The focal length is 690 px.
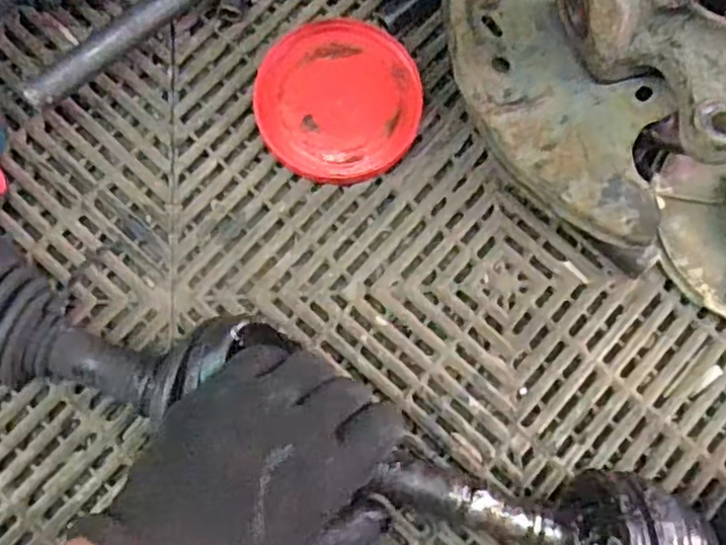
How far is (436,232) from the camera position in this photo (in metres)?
0.42

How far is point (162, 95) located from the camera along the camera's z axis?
0.43m

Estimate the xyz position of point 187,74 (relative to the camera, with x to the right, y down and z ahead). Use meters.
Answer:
(-0.111, -0.125, 0.433)

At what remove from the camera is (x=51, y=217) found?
415mm

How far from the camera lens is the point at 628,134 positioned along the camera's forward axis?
0.34m

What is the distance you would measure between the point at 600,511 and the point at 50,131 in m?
0.38

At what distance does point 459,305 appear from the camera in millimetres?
418

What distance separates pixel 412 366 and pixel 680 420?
16.2 cm

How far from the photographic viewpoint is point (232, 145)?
0.43 meters

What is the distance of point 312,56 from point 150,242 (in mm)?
153

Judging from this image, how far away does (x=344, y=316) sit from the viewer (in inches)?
16.28

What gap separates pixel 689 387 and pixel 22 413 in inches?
15.45

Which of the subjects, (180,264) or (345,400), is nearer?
(345,400)

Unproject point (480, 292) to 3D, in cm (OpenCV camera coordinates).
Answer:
(7.1, 1.2, 42.0)

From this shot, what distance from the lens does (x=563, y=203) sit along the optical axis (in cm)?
33.5

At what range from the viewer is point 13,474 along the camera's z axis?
0.39 metres

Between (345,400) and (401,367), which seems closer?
(345,400)

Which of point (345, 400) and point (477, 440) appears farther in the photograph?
point (477, 440)

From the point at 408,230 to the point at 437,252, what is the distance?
2.3 centimetres

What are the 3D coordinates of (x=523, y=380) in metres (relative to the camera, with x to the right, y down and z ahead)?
(0.096, 0.065, 0.416)

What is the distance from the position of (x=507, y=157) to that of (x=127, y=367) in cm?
22.3
